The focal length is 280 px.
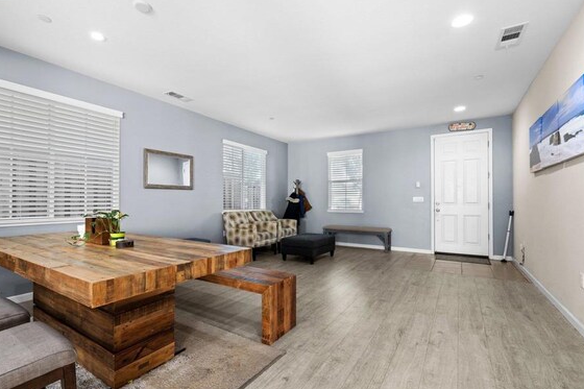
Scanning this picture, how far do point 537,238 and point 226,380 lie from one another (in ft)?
13.1

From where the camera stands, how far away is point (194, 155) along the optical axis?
16.2 feet

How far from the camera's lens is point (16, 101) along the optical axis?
289 centimetres

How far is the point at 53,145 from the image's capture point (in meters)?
3.17

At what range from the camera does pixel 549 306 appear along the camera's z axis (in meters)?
2.96

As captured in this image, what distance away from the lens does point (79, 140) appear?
3.40 meters

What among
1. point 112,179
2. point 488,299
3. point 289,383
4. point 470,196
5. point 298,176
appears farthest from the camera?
point 298,176

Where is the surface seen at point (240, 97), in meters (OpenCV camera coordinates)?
(-0.80, -1.48, 4.29)

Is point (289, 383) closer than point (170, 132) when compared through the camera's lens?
Yes

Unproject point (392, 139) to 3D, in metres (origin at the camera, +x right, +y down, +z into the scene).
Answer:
(2.19, -1.21, 6.35)

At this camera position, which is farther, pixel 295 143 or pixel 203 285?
pixel 295 143

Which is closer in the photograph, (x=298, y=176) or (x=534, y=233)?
(x=534, y=233)

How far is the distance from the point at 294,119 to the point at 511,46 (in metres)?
3.27

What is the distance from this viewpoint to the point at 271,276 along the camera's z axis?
7.52ft

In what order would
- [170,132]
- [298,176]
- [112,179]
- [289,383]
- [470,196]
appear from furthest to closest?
[298,176] → [470,196] → [170,132] → [112,179] → [289,383]

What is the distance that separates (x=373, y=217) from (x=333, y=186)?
1229 mm

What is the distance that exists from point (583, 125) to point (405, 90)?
6.90 ft

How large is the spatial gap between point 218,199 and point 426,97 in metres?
3.93

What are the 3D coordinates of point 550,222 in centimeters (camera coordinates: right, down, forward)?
(277, 31, 318)

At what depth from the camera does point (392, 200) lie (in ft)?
20.7

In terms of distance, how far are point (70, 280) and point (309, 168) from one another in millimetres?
6454

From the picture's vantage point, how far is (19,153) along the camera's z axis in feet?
9.48

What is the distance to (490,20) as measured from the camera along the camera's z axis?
2.54 metres
